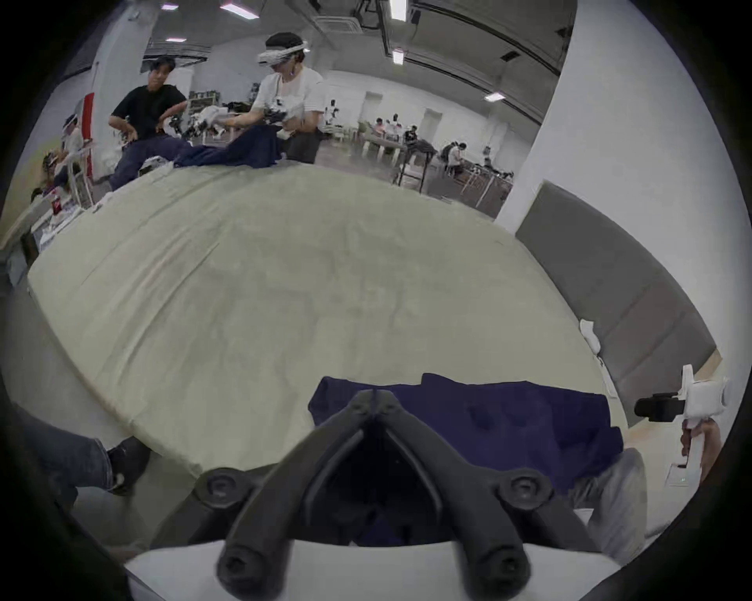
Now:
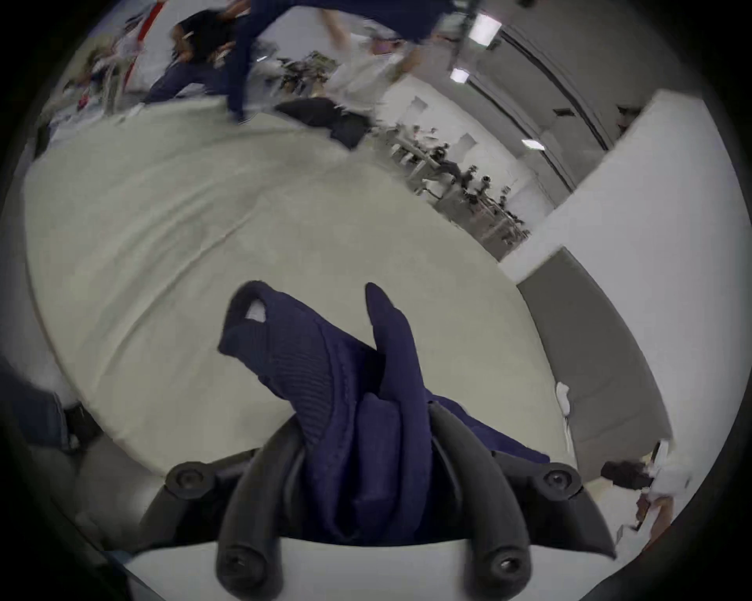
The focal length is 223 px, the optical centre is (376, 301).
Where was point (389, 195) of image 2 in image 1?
[353, 189]
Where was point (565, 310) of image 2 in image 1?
[567, 243]
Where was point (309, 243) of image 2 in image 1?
[272, 249]
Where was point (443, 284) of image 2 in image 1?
[419, 250]
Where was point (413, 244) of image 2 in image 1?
[382, 223]
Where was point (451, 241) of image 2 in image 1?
[428, 211]
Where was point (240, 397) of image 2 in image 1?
[219, 380]
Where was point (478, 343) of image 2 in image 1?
[469, 295]
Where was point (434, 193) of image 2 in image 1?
[414, 175]
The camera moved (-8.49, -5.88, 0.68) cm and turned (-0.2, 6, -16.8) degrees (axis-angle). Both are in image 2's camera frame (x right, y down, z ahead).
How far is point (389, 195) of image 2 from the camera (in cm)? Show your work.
Match in image 1: (353, 189)
Lens distortion: too large to triangulate
Depth by eye ≈ 75.5 cm
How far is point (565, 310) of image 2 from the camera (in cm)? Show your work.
Match in image 1: (567, 243)
Lens distortion: too large to triangulate
Depth by eye ≈ 77.4 cm
